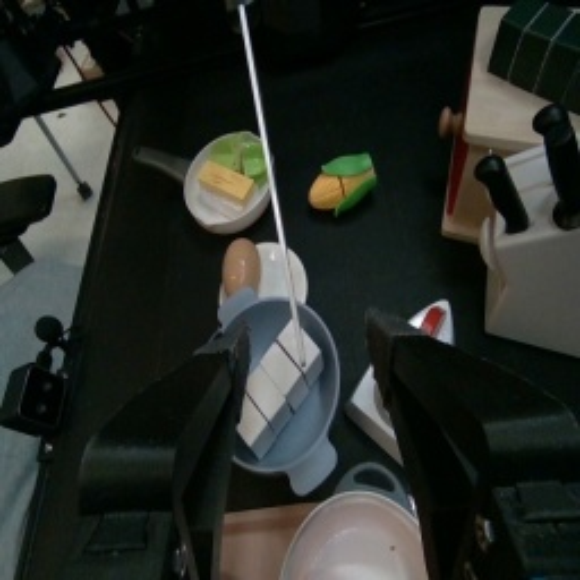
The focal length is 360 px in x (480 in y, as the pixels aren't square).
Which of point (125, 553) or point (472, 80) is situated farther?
point (472, 80)

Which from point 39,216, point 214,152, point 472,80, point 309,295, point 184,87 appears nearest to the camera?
point 472,80

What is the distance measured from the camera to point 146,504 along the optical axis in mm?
70

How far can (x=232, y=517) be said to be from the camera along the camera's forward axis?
0.304m

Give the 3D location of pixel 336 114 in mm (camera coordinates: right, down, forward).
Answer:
(62, -182, 494)

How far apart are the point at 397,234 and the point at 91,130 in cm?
215.0

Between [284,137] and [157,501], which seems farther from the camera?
[284,137]

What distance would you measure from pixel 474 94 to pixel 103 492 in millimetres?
347

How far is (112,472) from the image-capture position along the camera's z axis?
7.0 centimetres

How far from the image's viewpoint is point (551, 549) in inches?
2.51

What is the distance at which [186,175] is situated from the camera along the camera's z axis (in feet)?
1.493

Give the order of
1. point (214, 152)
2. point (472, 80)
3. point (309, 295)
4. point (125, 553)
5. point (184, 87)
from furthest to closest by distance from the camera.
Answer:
point (184, 87)
point (214, 152)
point (309, 295)
point (472, 80)
point (125, 553)

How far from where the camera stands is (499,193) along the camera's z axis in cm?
23.3

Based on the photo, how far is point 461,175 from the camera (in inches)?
13.21

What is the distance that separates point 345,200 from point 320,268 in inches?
2.51

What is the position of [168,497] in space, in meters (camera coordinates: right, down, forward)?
(-0.024, 0.031, 0.070)

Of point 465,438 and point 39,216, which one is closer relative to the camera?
point 465,438

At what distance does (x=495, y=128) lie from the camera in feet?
0.945

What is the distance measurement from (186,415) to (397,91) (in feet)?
1.636

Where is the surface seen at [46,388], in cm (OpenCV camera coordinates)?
(-25.6, 7.8, 36.8)

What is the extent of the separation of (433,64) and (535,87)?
239 millimetres

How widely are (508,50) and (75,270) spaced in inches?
27.70

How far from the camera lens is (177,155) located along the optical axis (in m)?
0.528
